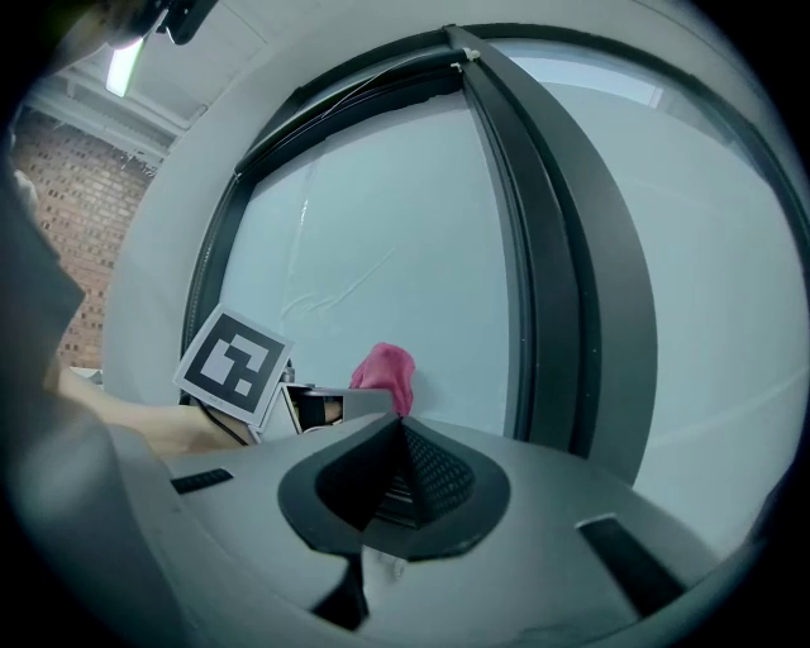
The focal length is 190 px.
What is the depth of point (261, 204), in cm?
49.6
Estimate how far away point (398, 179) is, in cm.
30.2
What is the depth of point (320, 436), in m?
0.074
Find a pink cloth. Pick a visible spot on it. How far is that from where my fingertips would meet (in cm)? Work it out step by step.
Where the fingertips would meet: pixel (388, 410), depth ≈ 10.7 cm
Pink cloth: pixel (389, 367), depth ≈ 21.6 cm
Ahead = object depth - fingertip depth = 21.6 - 10.7 = 10.9 cm
Right of the fingertips ≈ -0.6 cm
Down from the fingertips ≈ 0.2 cm
Straight-line distance = sqrt(ahead^2 + right^2 + down^2) = sqrt(10.9^2 + (-0.6)^2 + 0.2^2) = 10.9 cm
